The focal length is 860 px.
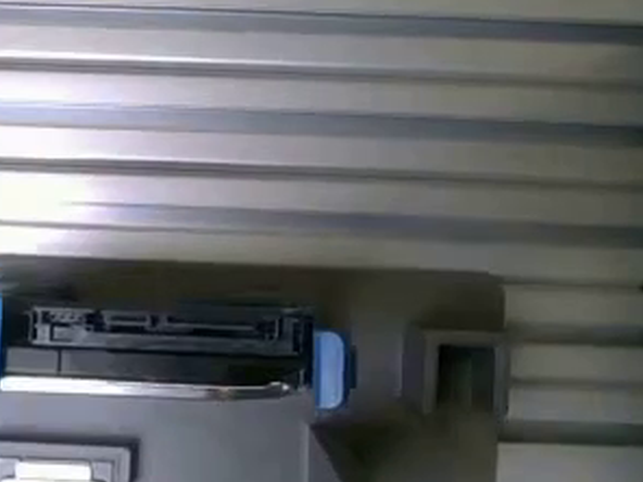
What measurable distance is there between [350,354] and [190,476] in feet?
0.56

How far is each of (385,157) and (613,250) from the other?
0.10 m

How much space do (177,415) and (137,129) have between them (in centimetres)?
11.4

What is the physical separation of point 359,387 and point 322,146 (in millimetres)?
96

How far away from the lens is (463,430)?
34.5 cm

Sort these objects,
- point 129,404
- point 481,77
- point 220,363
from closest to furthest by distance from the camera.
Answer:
point 220,363
point 129,404
point 481,77

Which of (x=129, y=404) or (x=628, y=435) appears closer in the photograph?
(x=129, y=404)

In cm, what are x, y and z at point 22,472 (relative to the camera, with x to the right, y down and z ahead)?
(-11.4, 8.8, 31.3)

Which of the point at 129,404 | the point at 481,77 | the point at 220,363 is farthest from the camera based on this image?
the point at 481,77

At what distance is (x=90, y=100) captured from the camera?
0.34 m

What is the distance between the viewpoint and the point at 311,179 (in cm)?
34.5

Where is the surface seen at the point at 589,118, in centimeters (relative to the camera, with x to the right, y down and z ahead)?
(10.4, -4.8, 35.8)

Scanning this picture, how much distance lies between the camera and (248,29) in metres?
0.34

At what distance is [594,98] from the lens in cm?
35.9

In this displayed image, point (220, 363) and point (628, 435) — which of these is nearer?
point (220, 363)

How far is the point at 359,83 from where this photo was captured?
34.8 cm

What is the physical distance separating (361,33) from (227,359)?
199 millimetres

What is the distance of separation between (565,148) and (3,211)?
0.22 metres

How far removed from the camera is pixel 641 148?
0.36m

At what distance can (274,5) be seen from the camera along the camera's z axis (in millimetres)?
346

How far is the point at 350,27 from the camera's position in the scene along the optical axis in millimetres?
349

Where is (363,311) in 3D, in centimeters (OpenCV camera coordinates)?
(1.6, 2.8, 34.3)
